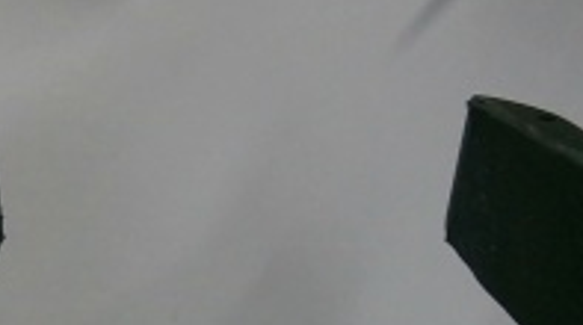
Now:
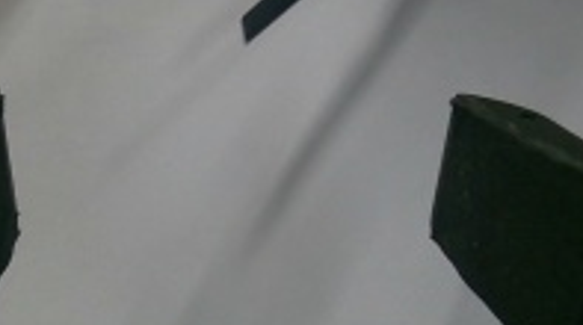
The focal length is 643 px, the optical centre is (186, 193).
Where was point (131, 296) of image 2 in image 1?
[278, 144]
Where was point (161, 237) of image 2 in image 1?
[307, 103]
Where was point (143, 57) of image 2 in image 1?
out of view
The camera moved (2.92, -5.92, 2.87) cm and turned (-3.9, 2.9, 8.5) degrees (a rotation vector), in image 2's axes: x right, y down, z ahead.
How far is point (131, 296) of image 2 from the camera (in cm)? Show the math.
Match in image 1: (278, 144)
Lens distortion: small
With the camera's turn undone = (278, 144) rotated by (3.9, -2.9, -8.5) degrees = (234, 90)
Parallax in y = 90 − 296 = -206 px
Pixels from centre = 90 − 193 = -103 px
Depth = (focal length × move down − pixels from centre × move ahead) / parallax = (643 × (-5.92) − (-103) × 2.87) / (-206) = (-3806.56 − (-295.61)) / (-206) = -3510.95 / (-206) = 17.0 cm
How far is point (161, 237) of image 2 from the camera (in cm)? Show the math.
Match in image 1: (307, 103)
Lens distortion: small
With the camera's turn undone = (307, 103) rotated by (3.9, -2.9, -8.5) degrees = (257, 44)
Parallax in y = 44 − 237 = -193 px
Pixels from centre = 44 − 193 = -149 px
Depth = (focal length × move down − pixels from centre × move ahead) / parallax = (643 × (-5.92) − (-149) × 2.87) / (-193) = (-3806.56 − (-427.63)) / (-193) = -3378.93 / (-193) = 17.5 cm
